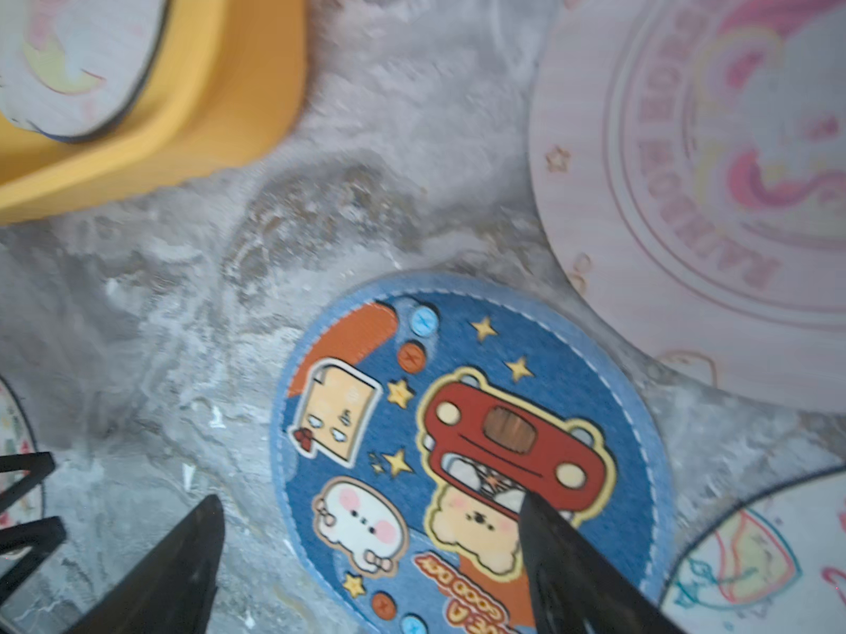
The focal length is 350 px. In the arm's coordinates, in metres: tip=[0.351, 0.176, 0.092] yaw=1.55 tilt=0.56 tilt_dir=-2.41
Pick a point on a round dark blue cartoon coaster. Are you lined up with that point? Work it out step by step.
Round dark blue cartoon coaster: pixel (449, 399)
Going straight down, the gripper lands at: (444, 418)
Offset right in the picture: about 0.003 m
Offset up in the picture: about 0.009 m
Picture right, in the arm's axes = (cos(yaw), sin(yaw)) = (cos(1.55), sin(1.55)) = (0.021, 1.000)
Picture up, in the arm's axes = (-sin(yaw), cos(yaw)) = (-1.000, 0.021)
Move = offset right * picture right + offset up * picture up = 0.003 * (0.021, 1.000) + 0.009 * (-1.000, 0.021) = (-0.009, 0.003) m
Goal = tip + move = (0.351, 0.176) + (-0.009, 0.003) = (0.342, 0.179) m
Length of the move = sqrt((-0.009)^2 + 0.003^2) = 0.009 m
Lined up (within 0.02 m)? 0.009 < 0.02, so yes
